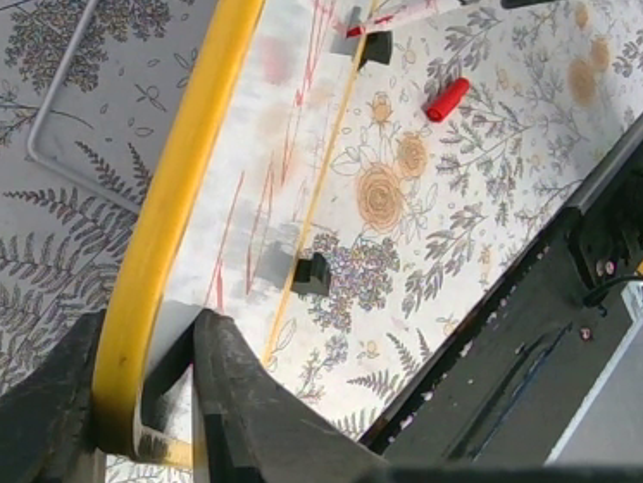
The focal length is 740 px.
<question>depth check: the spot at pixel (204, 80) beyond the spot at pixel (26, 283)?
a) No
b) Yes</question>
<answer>a)</answer>
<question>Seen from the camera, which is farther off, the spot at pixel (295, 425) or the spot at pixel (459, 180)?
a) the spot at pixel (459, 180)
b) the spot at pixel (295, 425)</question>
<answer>a)</answer>
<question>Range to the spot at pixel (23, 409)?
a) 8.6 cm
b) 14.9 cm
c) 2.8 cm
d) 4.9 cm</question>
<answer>a)</answer>
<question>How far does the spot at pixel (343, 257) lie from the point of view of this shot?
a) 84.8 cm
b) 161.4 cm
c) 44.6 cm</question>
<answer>c)</answer>
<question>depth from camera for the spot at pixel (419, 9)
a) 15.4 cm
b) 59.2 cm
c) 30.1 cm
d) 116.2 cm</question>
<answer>c)</answer>
